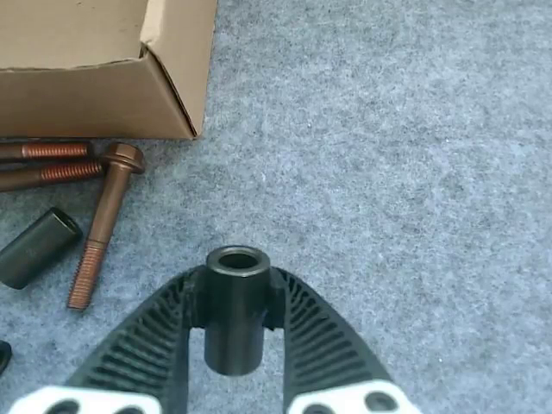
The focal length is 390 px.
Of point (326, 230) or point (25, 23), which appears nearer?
point (326, 230)

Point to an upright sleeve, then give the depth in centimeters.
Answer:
(234, 314), 11.1 centimeters

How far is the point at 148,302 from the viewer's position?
104 millimetres

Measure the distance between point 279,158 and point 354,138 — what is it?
0.037 meters

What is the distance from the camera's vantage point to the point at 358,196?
0.572 ft

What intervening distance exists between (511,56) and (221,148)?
0.485 feet

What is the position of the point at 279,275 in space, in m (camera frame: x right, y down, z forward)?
(0.003, 0.023, 0.120)

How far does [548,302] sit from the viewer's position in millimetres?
156

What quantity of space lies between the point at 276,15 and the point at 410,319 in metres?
0.162

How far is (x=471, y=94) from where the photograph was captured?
186 mm

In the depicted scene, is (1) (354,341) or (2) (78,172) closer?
(1) (354,341)

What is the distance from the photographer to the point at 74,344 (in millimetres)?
161

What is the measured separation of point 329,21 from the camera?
0.203m

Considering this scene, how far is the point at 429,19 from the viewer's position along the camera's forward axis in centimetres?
20.1

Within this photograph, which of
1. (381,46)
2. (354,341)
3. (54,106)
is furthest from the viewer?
(381,46)

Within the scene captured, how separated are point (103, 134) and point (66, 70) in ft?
0.181

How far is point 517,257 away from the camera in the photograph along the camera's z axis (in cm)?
16.3

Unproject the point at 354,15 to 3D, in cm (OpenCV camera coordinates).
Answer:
(4.4, -9.6, 20.3)
